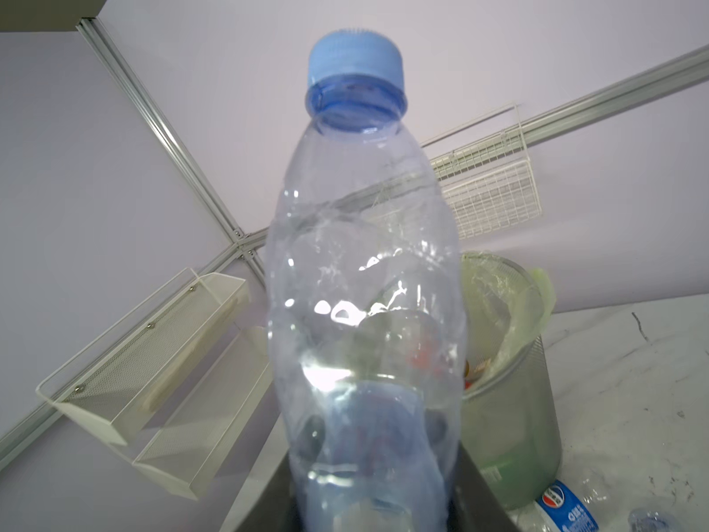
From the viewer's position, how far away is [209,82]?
0.654 m

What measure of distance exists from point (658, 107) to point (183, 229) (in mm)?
957

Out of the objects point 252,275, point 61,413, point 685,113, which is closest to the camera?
point 685,113

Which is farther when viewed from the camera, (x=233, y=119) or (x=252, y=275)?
(x=252, y=275)

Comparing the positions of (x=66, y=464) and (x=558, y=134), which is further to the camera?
(x=66, y=464)

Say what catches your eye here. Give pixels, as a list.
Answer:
- mesh bin (513, 415)
- tall clear plastic bottle (366, 276)

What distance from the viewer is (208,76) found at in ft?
2.120

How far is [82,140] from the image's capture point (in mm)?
631

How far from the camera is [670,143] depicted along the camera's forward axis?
0.435 m

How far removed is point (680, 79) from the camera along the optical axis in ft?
1.251

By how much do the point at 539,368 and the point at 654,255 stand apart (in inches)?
16.92

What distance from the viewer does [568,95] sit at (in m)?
0.444

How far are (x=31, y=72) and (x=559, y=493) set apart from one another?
1.077 m

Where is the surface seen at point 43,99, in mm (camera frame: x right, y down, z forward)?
(-586, -296, 593)

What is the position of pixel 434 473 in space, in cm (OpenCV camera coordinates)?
(1.7, 4.1, 6.3)

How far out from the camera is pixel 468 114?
0.508 m

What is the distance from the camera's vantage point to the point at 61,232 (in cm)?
58.4

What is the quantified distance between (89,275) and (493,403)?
2.377ft
